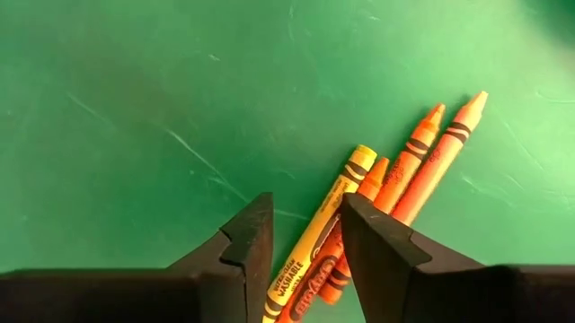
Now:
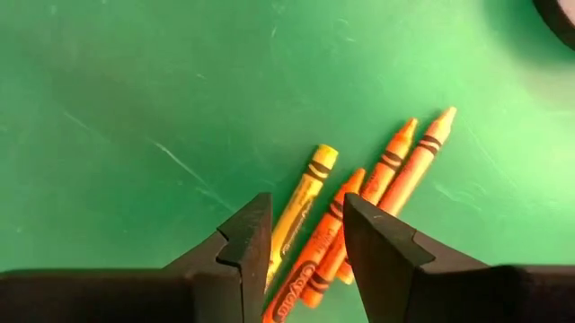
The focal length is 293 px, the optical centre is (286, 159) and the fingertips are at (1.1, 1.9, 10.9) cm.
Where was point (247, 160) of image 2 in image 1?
[263, 148]
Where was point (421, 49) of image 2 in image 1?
[450, 29]
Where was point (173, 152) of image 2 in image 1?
[186, 141]
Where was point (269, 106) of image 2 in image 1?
[287, 91]
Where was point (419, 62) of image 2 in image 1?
[446, 44]
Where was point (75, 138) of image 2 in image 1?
[82, 126]
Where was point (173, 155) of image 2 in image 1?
[186, 143]
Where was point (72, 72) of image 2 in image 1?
[80, 57]
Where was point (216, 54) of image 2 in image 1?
[231, 35]
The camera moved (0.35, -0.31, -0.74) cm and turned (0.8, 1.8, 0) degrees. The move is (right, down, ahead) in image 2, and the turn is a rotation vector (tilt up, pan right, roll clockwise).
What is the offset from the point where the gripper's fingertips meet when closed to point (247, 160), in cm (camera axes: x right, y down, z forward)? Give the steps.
Same point in image 1: (263, 148)
Lens distortion: small
Corrected for the turn = (263, 148) rotated by (-0.8, -1.8, 0) degrees = (254, 152)
Parallax in y = 152 − 160 = -8 px, too small to triangulate
Estimated depth ≈ 12.1 cm
Right of the camera = (x − centre x) × depth ÷ focal length = (247 − 286) × 12.1 ÷ 293 = -1.6 cm
Down from the camera = (y − centre y) × depth ÷ focal length = (160 − 159) × 12.1 ÷ 293 = 0.0 cm
From the fingertips = (right, down, depth) − fingertips = (-1.6, 0.0, 12.1) − (1.1, 1.9, 10.9) = (-2.7, -1.9, 1.2) cm
Between the fingers? no
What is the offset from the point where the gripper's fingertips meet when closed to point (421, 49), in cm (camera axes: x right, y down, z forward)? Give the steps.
Same point in image 1: (450, 29)
Lens distortion: small
Corrected for the turn = (450, 29) rotated by (-0.8, -1.8, 0) degrees = (437, 36)
Parallax in x = 437 − 421 = 16 px
Pixels from centre = 437 − 286 = 151 px
Depth = (focal length × move right − pixels from centre × move ahead) ÷ parallax = (293 × 0.35 − 151 × (-0.74)) ÷ 16 = (102.55 − (-111.74)) ÷ 16 = 214.29 ÷ 16 = 13.4 cm
Right of the camera = (x − centre x) × depth ÷ focal length = (421 − 286) × 13.4 ÷ 293 = 6.2 cm
Down from the camera = (y − centre y) × depth ÷ focal length = (49 − 159) × 13.4 ÷ 293 = -5.0 cm
From the fingertips = (right, down, depth) − fingertips = (6.2, -5.0, 13.4) − (1.1, 1.9, 10.9) = (5.1, -6.9, 2.5) cm
Between the fingers? no
